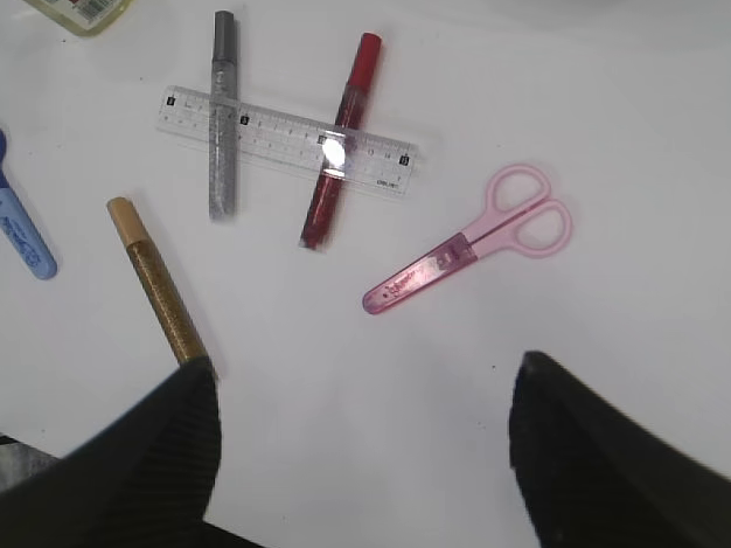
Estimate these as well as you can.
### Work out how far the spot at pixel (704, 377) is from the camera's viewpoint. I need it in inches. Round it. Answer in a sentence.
Seen from the camera, the spot at pixel (704, 377) lies at a depth of 12 inches.

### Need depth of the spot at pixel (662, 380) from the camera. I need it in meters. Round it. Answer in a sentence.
Along the camera's viewing axis, the spot at pixel (662, 380) is 0.30 meters out.

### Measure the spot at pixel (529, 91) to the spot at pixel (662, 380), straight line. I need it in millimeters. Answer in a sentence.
A straight line from the spot at pixel (529, 91) to the spot at pixel (662, 380) would be 169 millimeters long.

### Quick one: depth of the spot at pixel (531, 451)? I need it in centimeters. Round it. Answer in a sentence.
The spot at pixel (531, 451) appears at a camera distance of 11 centimeters.

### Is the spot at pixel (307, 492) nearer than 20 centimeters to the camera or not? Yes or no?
No

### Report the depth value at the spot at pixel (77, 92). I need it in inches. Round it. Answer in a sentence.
The spot at pixel (77, 92) has a depth from the camera of 15 inches.

